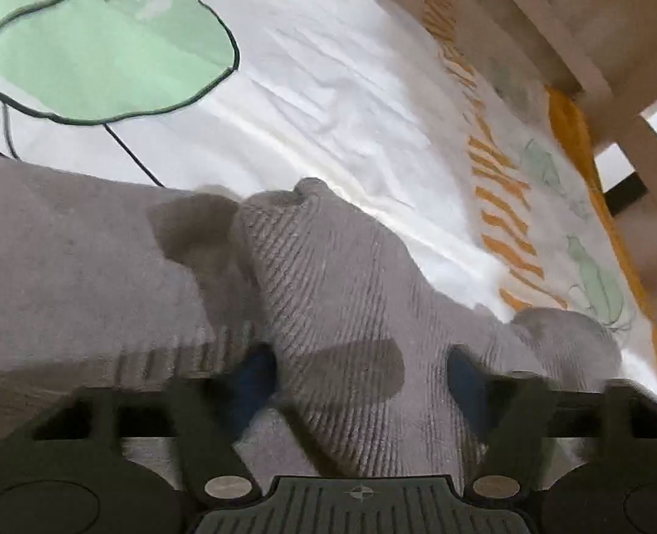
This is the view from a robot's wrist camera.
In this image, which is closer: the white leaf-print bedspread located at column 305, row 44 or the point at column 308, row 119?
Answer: The point at column 308, row 119
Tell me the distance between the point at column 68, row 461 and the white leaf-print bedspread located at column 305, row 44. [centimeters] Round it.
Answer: 37 centimeters
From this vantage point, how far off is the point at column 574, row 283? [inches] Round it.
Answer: 19 inches
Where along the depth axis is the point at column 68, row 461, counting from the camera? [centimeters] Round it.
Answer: 6 centimeters
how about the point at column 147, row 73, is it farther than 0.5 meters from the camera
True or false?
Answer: False
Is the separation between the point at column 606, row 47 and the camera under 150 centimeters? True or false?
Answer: True
